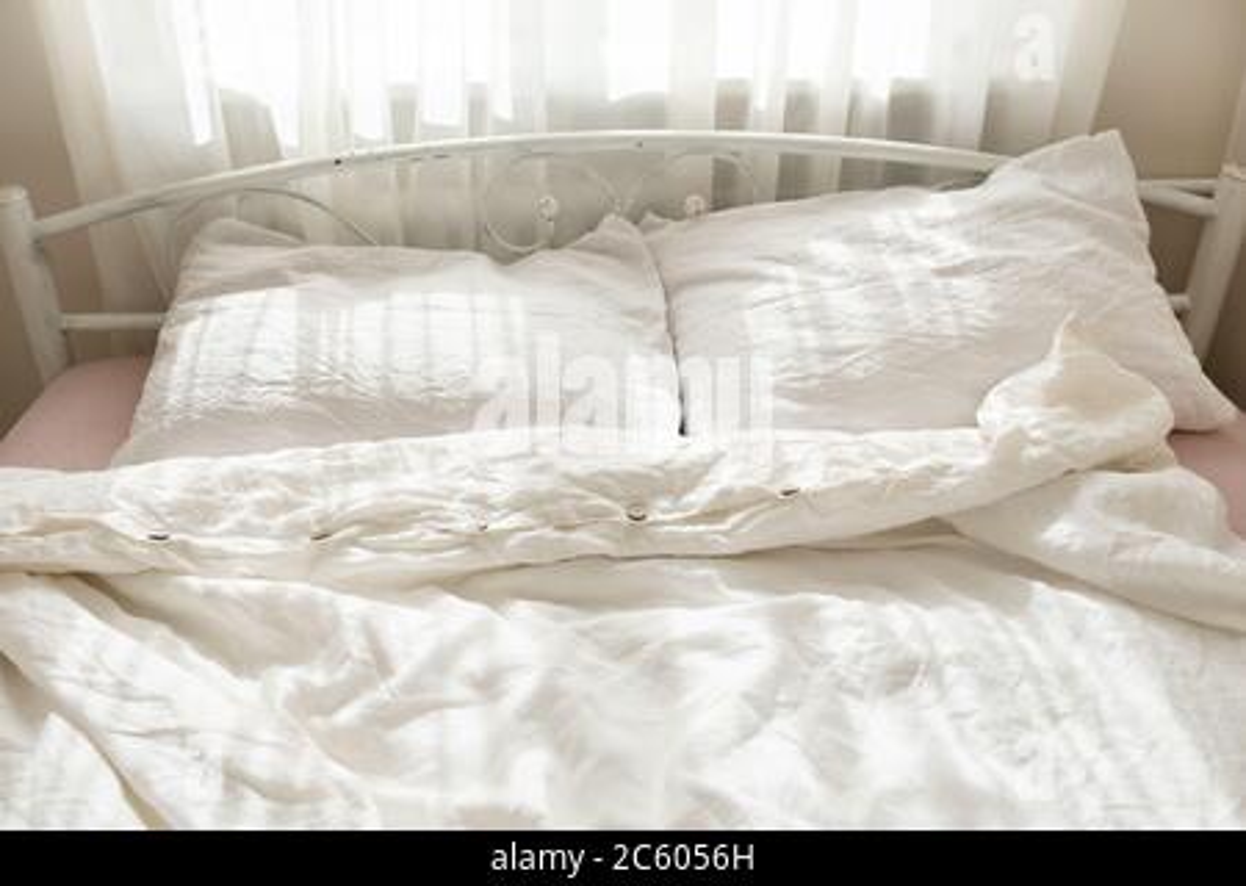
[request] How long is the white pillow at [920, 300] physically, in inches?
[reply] It's about 25 in long.
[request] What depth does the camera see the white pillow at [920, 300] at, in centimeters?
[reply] About 226 cm.
